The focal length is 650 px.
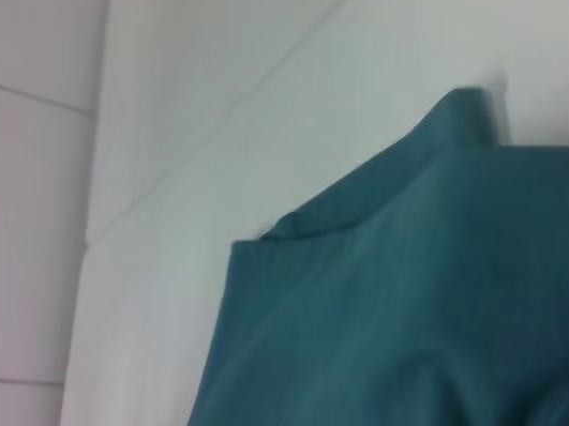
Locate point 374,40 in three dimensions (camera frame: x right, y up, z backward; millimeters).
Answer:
(52, 101, -378)

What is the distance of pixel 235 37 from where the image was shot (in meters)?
0.564

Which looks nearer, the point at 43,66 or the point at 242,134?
the point at 242,134

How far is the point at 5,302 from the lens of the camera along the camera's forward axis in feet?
2.801

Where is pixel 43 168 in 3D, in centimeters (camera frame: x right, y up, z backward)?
(-34.0, 6.3, -93.1)

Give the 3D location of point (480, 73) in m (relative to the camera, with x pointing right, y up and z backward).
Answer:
(0.090, 0.064, -0.297)

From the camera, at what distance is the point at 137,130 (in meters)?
0.773

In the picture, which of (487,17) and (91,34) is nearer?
(487,17)

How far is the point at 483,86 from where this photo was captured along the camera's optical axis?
0.293 meters

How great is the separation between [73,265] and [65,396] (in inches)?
7.37

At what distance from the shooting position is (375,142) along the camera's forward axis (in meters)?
0.356

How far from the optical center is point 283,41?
0.483m

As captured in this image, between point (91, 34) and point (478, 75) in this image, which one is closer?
point (478, 75)

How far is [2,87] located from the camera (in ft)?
3.062

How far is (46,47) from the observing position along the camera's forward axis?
983mm

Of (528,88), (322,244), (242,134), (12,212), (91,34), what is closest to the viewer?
(528,88)

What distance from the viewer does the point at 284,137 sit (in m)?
0.451

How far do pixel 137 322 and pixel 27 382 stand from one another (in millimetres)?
294

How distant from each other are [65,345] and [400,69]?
2.243 feet

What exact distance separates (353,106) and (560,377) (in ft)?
0.726

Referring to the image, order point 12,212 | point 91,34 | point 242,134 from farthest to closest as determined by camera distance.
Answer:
point 91,34
point 12,212
point 242,134

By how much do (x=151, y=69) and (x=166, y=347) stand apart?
360mm

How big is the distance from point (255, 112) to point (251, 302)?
6.22 inches
